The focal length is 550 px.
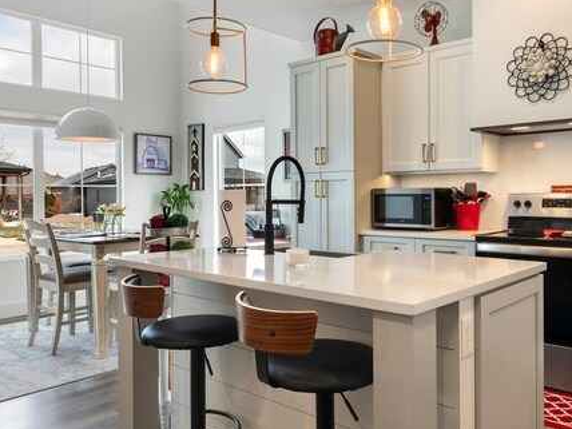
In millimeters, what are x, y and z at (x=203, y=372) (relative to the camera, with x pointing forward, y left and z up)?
(2119, 309, -598)

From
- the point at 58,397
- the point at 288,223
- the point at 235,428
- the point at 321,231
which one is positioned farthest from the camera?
the point at 288,223

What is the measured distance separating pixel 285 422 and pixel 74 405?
1577 millimetres

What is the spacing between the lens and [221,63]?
2.75 m

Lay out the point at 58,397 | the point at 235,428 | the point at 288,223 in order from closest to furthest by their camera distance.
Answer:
the point at 235,428 < the point at 58,397 < the point at 288,223

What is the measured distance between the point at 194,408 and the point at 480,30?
2.95 m

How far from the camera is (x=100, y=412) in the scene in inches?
123

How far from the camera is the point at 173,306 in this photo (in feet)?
8.91

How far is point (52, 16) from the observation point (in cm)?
578

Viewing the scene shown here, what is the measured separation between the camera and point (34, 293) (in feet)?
15.0

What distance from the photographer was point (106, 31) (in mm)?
6194

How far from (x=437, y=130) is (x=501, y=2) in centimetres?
96

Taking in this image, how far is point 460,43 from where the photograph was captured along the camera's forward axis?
380 cm

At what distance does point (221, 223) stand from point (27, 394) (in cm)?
184

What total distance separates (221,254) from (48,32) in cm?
445

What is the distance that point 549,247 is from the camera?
3134 millimetres

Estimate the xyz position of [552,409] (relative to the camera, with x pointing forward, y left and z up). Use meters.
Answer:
(2.93, -1.45, -1.06)

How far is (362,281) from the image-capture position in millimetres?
1710

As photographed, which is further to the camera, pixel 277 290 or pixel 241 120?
pixel 241 120

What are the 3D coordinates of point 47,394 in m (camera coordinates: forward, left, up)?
(3.40, 1.42, -1.08)

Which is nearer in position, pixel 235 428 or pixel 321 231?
pixel 235 428

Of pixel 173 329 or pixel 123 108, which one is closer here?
pixel 173 329

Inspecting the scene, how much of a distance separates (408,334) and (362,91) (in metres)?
3.03
